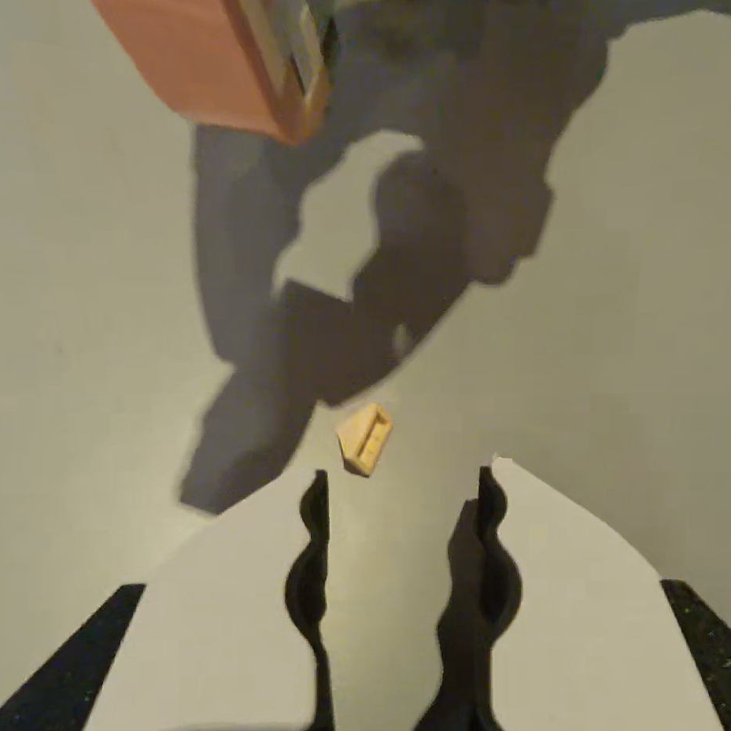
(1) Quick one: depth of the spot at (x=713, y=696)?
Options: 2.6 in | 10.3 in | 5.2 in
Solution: 2.6 in
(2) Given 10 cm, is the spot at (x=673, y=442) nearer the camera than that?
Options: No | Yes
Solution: No
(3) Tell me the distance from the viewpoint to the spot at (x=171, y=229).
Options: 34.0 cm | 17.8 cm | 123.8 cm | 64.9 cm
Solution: 17.8 cm
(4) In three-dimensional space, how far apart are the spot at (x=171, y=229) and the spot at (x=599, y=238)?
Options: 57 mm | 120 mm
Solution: 120 mm
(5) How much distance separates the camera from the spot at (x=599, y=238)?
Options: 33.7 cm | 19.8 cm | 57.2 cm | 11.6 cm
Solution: 19.8 cm
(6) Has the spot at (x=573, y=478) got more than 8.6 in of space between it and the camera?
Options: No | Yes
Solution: No
